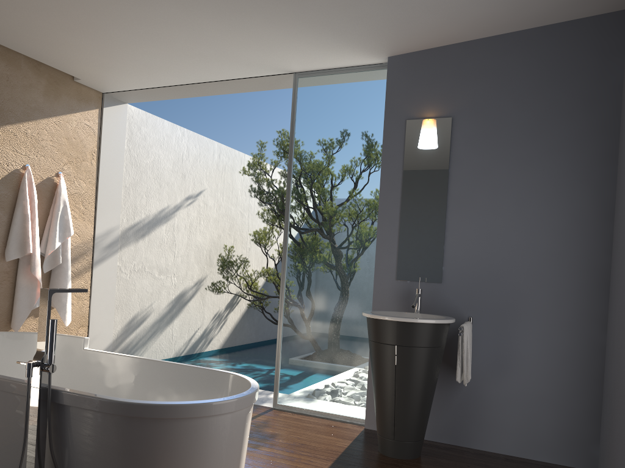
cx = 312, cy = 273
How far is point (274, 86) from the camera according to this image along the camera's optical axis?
519 cm

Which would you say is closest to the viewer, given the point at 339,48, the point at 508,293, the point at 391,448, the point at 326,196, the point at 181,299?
the point at 391,448

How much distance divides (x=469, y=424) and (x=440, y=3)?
295 centimetres

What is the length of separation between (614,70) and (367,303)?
2426mm

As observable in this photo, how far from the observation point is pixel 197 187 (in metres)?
7.33

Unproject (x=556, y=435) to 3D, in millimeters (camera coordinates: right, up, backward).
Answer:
(1704, -1136, -3773)

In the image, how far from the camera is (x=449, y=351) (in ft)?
13.4

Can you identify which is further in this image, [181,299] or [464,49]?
[181,299]

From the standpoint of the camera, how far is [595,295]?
3693mm

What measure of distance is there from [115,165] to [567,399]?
4977 millimetres

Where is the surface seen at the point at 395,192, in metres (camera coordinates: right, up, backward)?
(0.66, 0.64, -4.29)

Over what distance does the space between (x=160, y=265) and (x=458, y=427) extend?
4219 mm

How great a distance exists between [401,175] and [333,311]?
1263 mm

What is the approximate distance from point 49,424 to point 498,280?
3036mm

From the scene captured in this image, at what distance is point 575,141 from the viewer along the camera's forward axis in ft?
12.4

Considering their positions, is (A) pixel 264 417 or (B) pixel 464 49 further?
(A) pixel 264 417

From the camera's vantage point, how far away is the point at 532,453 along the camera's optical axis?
12.6 feet

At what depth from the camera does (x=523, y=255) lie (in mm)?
3886

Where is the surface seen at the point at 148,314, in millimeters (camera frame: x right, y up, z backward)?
(-2007, -509, -6588)

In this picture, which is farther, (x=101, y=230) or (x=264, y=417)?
(x=101, y=230)

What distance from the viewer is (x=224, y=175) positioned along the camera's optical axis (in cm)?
789

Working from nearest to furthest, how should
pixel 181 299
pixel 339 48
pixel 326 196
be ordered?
1. pixel 339 48
2. pixel 326 196
3. pixel 181 299

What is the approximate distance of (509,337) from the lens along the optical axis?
3916 mm
